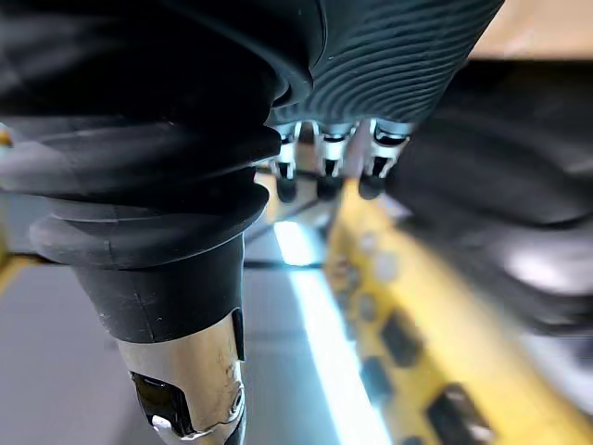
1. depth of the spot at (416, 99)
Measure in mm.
108 mm
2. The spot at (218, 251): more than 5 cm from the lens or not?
yes
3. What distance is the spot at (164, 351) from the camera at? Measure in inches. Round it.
3 in
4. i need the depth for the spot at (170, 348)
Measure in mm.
83 mm
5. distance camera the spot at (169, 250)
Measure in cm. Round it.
6 cm
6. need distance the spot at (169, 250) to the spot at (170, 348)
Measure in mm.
37 mm
